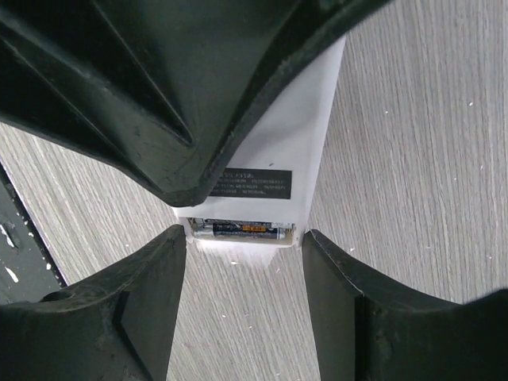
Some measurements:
Fingertips: closer than 27 millimeters to the small black rectangle at [243, 182]?
Answer: no
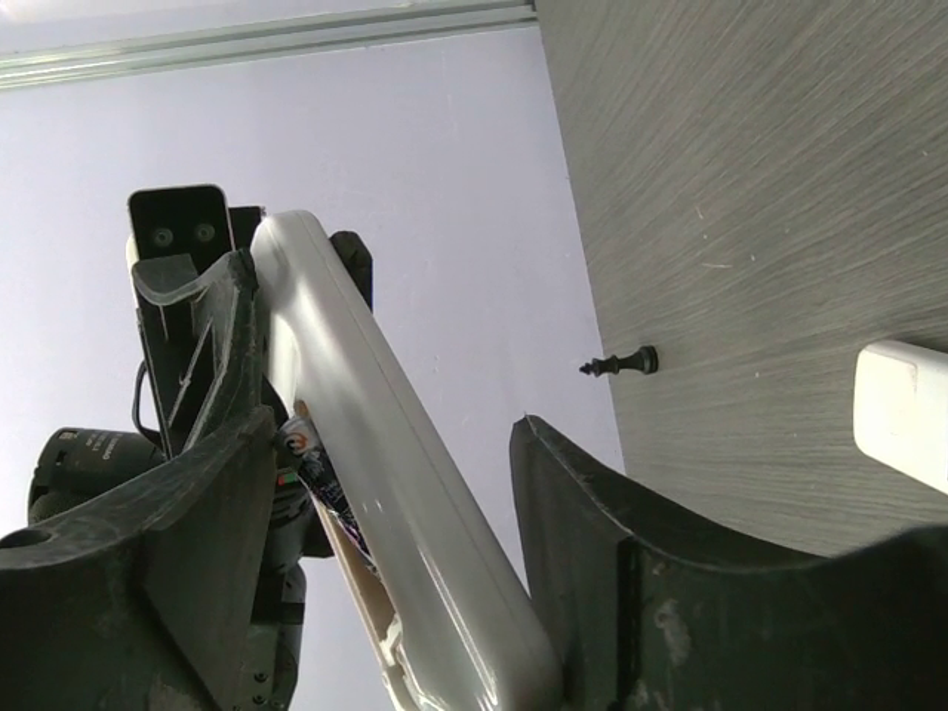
Fingertips: closer than 100 millimeters to the white remote control at [941, 406]?
Answer: no
